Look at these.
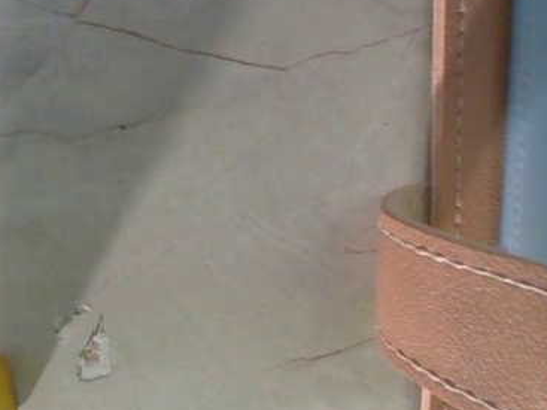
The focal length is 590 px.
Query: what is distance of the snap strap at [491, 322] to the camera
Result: Around 68 millimetres.
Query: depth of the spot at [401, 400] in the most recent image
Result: Depth: 107 millimetres.
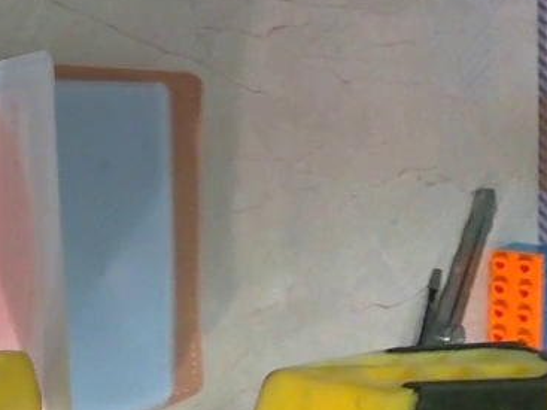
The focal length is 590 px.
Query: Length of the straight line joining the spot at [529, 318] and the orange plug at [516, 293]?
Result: Approximately 17 millimetres.
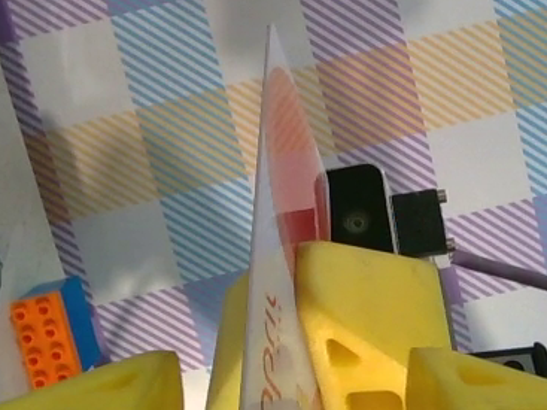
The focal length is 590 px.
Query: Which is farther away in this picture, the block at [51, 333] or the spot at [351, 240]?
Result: The block at [51, 333] sits farther back.
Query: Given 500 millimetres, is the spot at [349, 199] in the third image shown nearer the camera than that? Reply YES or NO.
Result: YES.
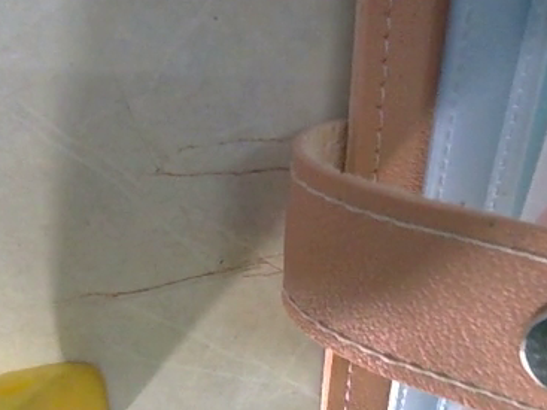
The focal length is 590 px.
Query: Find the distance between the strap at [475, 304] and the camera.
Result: Looks like 54 millimetres.
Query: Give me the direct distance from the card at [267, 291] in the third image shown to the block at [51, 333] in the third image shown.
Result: Straight line: 359 millimetres.
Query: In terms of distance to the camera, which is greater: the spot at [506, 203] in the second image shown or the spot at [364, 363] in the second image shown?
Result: The spot at [506, 203] in the second image shown is the more distant one.
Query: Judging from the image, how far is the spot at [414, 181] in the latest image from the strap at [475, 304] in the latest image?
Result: Roughly 25 millimetres.
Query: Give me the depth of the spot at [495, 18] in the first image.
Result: Approximately 84 millimetres.
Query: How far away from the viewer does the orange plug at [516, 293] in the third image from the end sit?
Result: That's 383 millimetres.
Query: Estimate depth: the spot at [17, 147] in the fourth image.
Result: Roughly 74 millimetres from the viewpoint.
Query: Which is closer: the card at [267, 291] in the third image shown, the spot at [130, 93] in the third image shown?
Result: It's the card at [267, 291] in the third image shown.
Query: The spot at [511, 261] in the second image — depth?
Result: It's roughly 383 millimetres from the lens.
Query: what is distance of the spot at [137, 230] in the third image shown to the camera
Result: Approximately 577 millimetres.
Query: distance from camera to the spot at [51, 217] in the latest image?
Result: Estimated at 79 millimetres.
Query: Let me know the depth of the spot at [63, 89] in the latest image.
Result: The camera is 71 millimetres from the spot at [63, 89] in the latest image.
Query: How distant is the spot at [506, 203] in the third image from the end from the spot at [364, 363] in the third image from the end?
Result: approx 304 millimetres
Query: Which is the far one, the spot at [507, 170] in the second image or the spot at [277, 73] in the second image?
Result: The spot at [507, 170] in the second image is farther.
